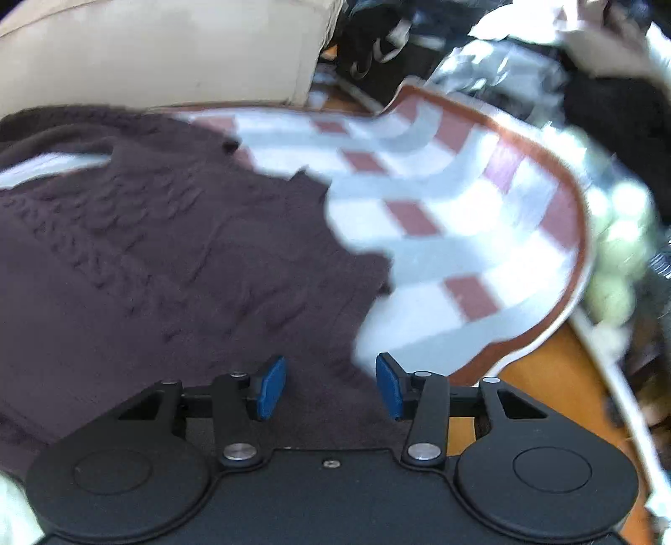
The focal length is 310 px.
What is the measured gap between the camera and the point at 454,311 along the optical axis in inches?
11.40

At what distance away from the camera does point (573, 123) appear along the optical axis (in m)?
0.30

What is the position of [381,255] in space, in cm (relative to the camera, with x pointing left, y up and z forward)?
(-4.7, 2.8, 28.7)

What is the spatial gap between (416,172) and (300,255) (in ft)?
0.97

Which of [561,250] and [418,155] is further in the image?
[418,155]

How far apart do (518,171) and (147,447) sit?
1.483ft

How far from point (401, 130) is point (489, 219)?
0.832 feet

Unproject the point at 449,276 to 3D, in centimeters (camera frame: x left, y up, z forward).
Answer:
(-12.7, 1.0, 32.0)

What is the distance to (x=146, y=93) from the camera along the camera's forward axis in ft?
1.28

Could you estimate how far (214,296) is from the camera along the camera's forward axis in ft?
0.68

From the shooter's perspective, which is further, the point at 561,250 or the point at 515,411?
the point at 561,250

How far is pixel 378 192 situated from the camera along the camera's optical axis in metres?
0.39

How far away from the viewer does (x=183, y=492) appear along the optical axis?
0.134ft

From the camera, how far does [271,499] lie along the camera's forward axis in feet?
0.14

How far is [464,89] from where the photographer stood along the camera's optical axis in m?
0.39

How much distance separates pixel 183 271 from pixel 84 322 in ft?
0.28

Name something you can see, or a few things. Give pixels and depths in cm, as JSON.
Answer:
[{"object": "checked tablecloth", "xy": [440, 201], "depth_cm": 41.6}]

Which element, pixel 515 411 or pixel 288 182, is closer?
pixel 515 411
